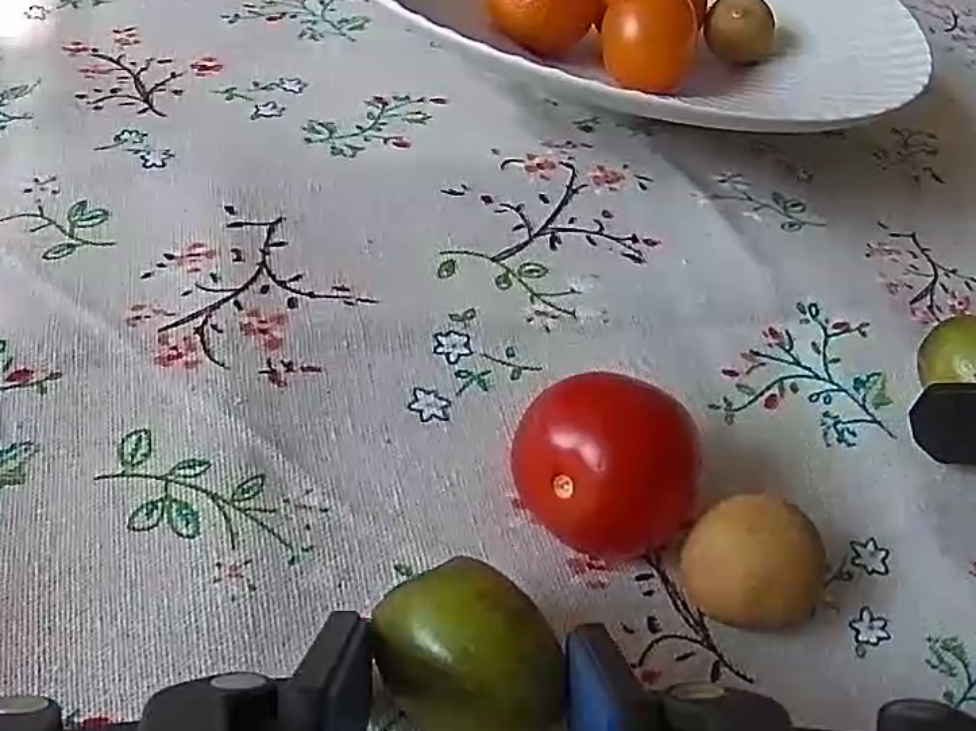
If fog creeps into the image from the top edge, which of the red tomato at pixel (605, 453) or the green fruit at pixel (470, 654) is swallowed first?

The red tomato

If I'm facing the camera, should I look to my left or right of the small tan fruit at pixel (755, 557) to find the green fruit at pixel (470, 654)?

Right

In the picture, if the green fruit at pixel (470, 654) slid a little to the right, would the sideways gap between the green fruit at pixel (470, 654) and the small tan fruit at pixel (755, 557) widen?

No

